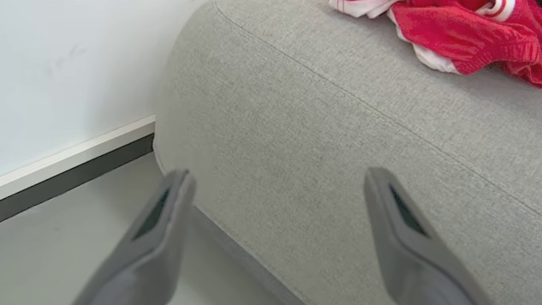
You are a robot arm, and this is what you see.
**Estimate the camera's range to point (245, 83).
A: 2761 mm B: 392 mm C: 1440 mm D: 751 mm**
B: 392 mm

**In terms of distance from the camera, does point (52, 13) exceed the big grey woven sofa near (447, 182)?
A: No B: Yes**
B: Yes

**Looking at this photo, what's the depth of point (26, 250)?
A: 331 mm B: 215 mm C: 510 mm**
C: 510 mm

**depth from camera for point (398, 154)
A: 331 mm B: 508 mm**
A: 331 mm

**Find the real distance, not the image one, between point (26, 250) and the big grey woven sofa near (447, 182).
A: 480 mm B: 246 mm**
A: 480 mm

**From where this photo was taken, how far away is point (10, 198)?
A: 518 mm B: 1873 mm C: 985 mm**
A: 518 mm

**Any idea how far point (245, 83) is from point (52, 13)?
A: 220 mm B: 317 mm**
A: 220 mm

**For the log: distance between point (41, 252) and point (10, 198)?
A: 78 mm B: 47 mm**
A: 78 mm

